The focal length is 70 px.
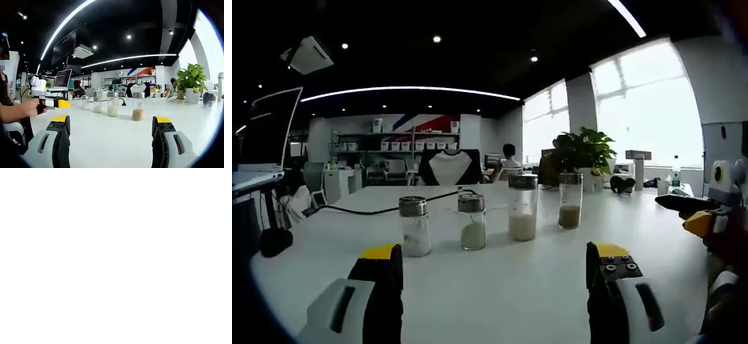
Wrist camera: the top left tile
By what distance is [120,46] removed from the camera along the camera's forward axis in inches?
129.08

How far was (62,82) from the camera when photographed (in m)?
0.750

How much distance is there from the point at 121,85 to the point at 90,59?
2.968 m

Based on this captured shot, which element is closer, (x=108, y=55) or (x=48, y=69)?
(x=108, y=55)

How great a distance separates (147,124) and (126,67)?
5.700m

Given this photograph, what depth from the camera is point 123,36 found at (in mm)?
2547

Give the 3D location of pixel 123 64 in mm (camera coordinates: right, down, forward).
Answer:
(961, -1480, 5394)

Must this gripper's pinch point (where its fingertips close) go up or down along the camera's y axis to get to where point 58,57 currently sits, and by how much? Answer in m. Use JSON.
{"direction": "up", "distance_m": 0.405}

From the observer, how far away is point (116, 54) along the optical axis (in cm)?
416.2

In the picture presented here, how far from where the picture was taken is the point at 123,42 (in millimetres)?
2934

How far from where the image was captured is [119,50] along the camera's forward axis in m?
3.656

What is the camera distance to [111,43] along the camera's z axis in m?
3.112

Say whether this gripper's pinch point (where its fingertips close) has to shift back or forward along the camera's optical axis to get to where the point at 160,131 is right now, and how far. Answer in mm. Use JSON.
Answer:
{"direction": "back", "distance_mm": 72}

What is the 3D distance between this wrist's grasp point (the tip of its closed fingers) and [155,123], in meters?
0.070

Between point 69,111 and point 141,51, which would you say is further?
point 141,51

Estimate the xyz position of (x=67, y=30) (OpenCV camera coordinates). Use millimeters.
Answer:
(-1695, -2056, 1938)

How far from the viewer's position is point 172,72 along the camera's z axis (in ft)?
12.217

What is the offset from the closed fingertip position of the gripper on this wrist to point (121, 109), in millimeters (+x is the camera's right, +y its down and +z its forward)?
(55, 113, 343)

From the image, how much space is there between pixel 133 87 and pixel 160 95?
1606 millimetres

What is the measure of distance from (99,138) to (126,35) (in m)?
3.196

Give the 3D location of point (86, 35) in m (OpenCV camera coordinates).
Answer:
(-1.042, -1.996, 2.423)

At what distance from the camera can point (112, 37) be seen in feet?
8.760

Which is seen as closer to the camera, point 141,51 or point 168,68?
point 141,51

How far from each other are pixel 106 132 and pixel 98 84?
577.1cm

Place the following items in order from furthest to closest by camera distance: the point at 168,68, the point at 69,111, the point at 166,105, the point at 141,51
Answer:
the point at 168,68 → the point at 141,51 → the point at 166,105 → the point at 69,111

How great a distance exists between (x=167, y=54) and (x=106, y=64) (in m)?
4.195

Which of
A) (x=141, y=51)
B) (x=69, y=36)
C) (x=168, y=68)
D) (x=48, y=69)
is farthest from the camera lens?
(x=48, y=69)
